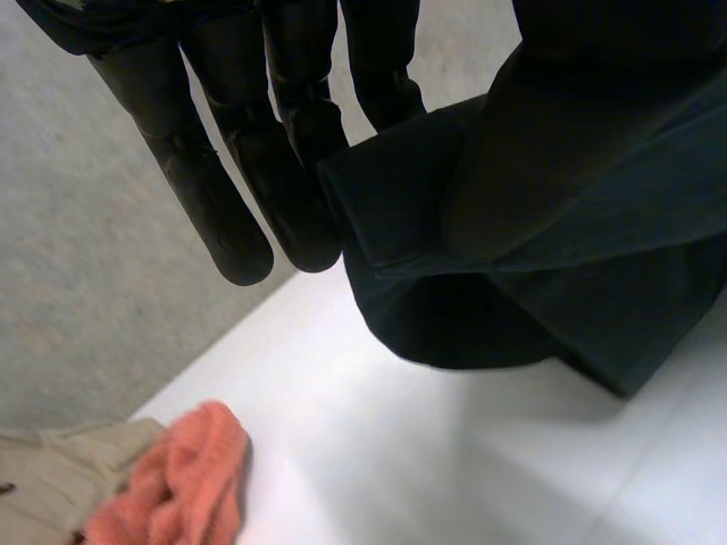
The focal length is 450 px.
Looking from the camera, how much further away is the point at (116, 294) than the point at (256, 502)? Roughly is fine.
11 in.
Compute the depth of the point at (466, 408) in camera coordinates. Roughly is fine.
10 in.
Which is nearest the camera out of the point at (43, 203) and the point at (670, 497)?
The point at (670, 497).
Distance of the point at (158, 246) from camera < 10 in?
No.
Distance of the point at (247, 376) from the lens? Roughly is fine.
18 in.
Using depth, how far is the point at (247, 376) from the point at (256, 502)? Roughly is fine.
7 in.
